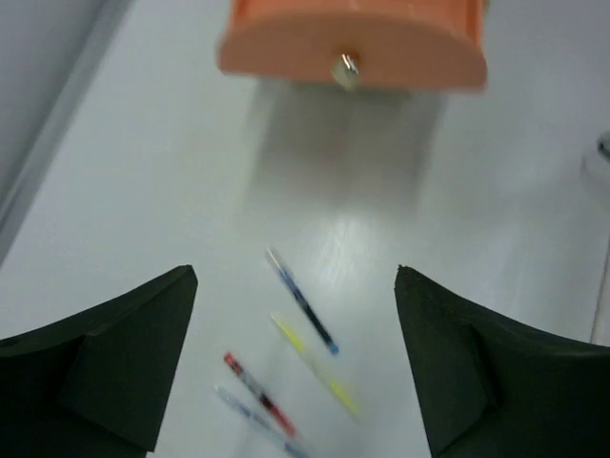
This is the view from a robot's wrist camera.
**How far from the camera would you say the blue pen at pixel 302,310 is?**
It's about 43.4 cm away.

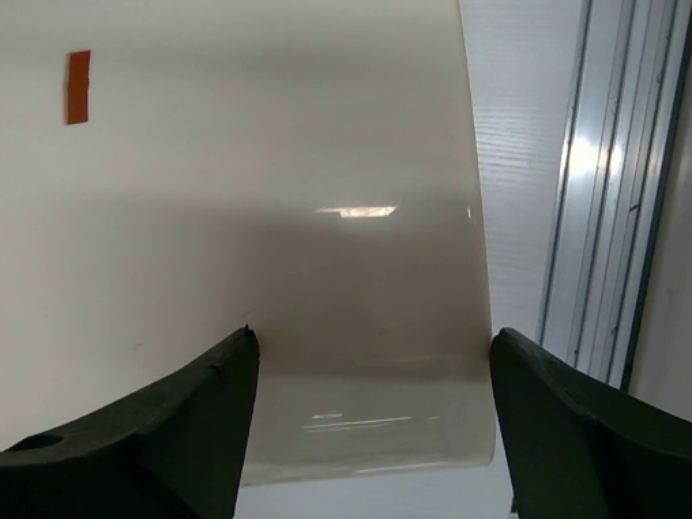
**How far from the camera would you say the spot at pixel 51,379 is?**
It's about 16.4 cm away.

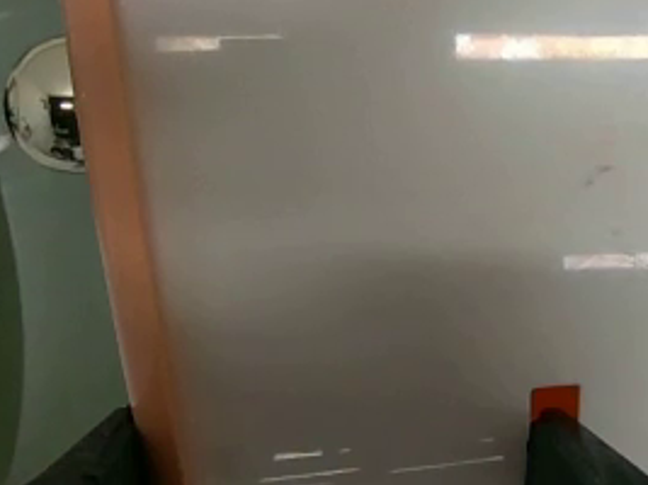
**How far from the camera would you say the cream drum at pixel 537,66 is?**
It's about 11.3 cm away.

